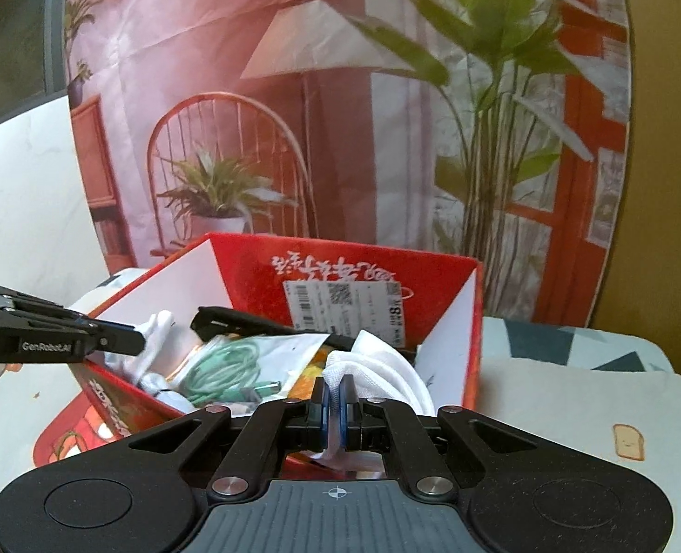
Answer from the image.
Give the depth of the surface at x=147, y=154 relative to the camera. Report lengths in cm. Just the number. -> 65.8
Tell me the distance from the viewpoint to the surface at x=487, y=145. Report lengths in cm. Just the number. -> 44.0
What is the direct line distance between the surface at x=184, y=180 and the surface at x=147, y=154 in cm? Just the number. -> 12.8
Range to the surface at x=246, y=391 in cm? Just the number. -> 25.2
closer one? the surface at x=227, y=321 / the surface at x=86, y=376 -> surface at x=86, y=376
Which one's nearer, the surface at x=184, y=180 or the surface at x=325, y=47? -> surface at x=325, y=47
Please determine how far apart the surface at x=487, y=145 and the surface at x=246, y=391 are. Report lengths in cm. Just the number. -> 43.6
